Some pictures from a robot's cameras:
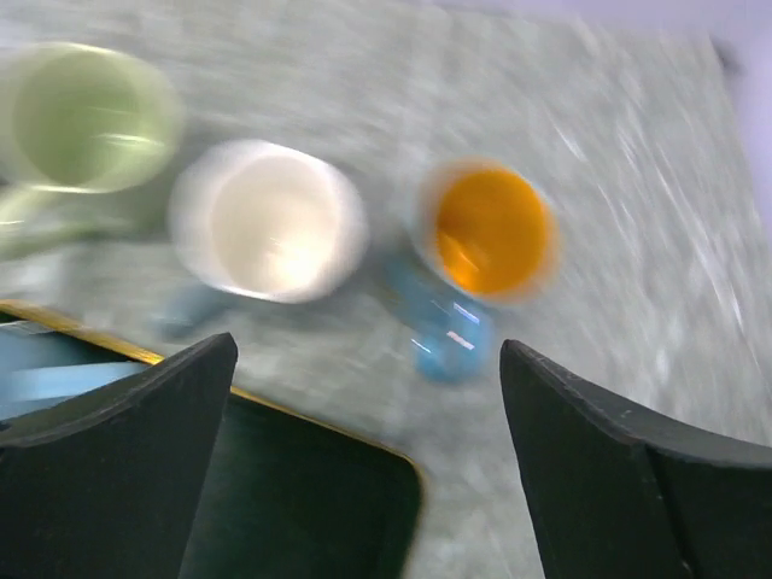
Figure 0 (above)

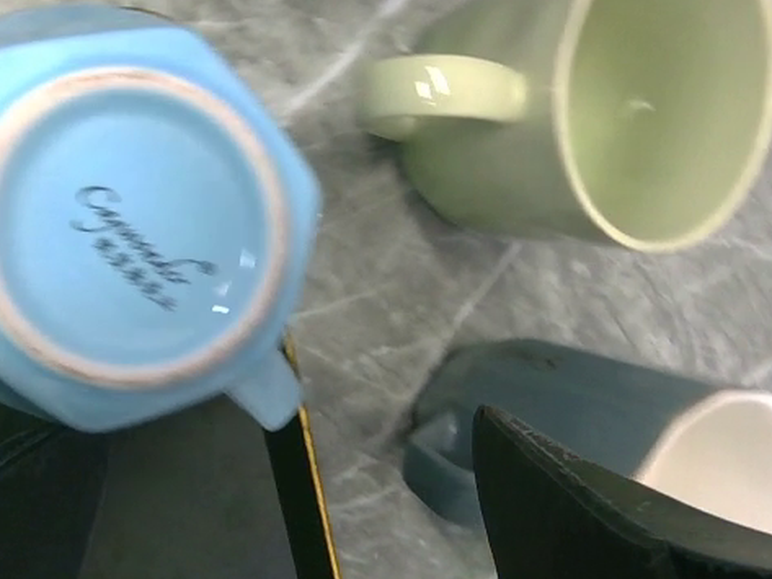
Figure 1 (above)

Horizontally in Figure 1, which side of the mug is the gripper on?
left
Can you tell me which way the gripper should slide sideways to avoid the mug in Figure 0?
right
